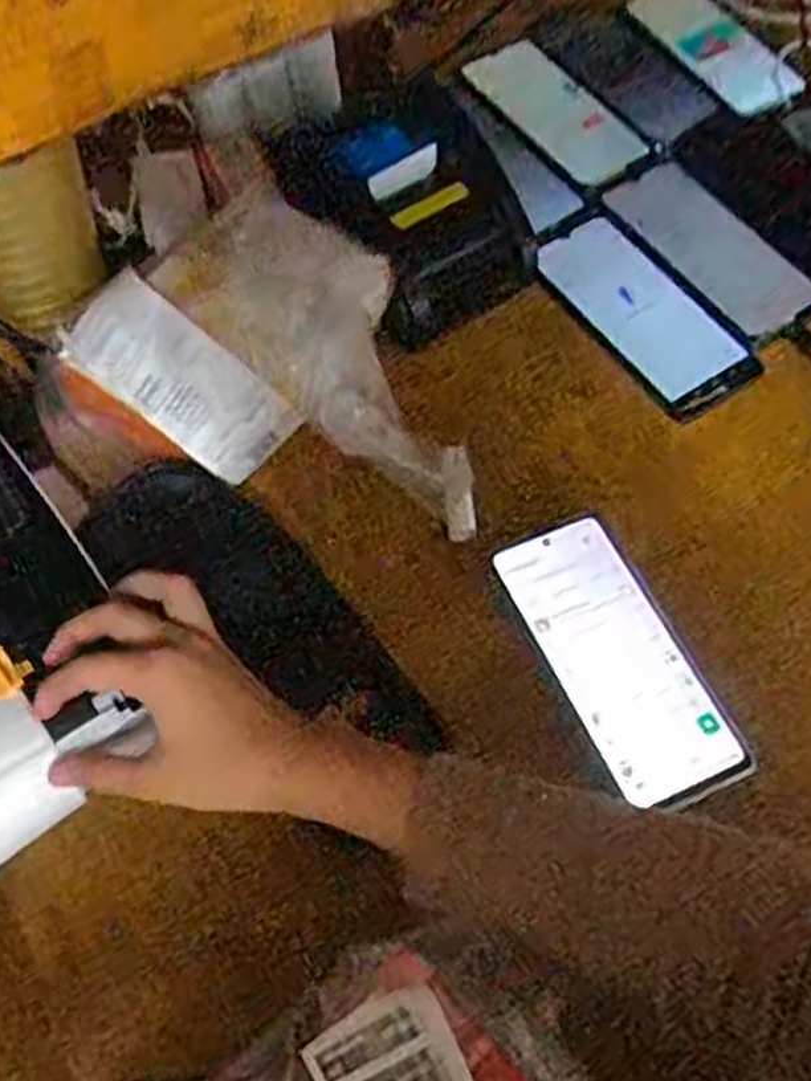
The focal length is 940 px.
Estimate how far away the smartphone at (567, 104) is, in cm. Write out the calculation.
Edges: (489, 54), (623, 175)
True size across the view ≈ 13.7 cm
Apparent size = √((623 − 489)² + (175 − 54)²) = 181 px
Depth = focal length × true size ÷ apparent size = 940 × 13.7 ÷ 181 = 71.1 cm
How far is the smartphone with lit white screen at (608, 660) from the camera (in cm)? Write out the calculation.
Edges: (544, 531), (700, 801)
True size across the view ≈ 17.0 cm
Apparent size = √((700 − 544)² + (801 − 531)²) = 312 px
Depth = focal length × true size ÷ apparent size = 940 × 17.0 ÷ 312 = 51.2 cm
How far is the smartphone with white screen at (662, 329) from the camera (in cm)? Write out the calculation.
Edges: (567, 232), (722, 395)
True size across the view ≈ 15.1 cm
Apparent size = √((722 − 567)² + (395 − 232)²) = 225 px
Depth = focal length × true size ÷ apparent size = 940 × 15.1 ÷ 225 = 63.1 cm
